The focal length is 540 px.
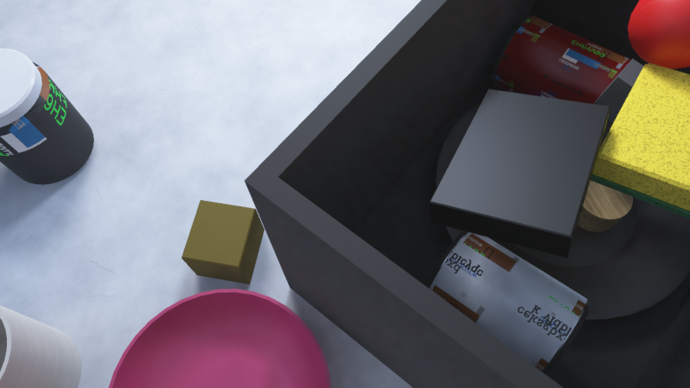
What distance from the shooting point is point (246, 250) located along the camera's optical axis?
0.477m

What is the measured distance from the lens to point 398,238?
521 millimetres

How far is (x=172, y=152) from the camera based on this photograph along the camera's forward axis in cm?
57.2

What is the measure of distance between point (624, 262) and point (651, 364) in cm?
9.0

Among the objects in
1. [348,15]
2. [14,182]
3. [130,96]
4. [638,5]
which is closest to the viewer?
[638,5]

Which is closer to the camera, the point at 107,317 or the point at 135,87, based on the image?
the point at 107,317

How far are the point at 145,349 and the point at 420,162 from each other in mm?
312

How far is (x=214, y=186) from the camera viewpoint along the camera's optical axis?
553 mm

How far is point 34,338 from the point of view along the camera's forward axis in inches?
16.38

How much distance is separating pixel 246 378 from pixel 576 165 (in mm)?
318

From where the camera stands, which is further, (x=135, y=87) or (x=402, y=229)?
(x=135, y=87)

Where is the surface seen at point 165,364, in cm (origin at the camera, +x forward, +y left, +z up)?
(46.6, 15.5, -14.7)

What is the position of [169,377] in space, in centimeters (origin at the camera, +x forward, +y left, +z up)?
(46.6, 15.1, -15.8)

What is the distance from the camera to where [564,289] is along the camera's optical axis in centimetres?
40.9

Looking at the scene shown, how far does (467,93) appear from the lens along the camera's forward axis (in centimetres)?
57.0

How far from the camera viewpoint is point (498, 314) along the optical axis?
1.319 ft

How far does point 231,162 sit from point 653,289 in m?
0.416
